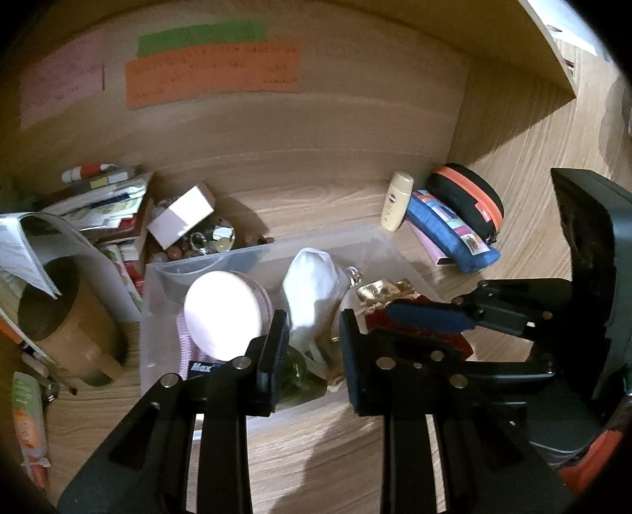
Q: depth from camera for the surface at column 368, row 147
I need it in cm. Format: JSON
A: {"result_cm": 33.9}
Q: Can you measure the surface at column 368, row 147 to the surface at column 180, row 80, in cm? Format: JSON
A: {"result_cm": 27.8}
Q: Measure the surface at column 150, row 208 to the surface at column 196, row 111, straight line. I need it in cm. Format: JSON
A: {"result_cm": 12.2}
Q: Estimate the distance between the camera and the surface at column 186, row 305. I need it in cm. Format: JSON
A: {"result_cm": 14.8}
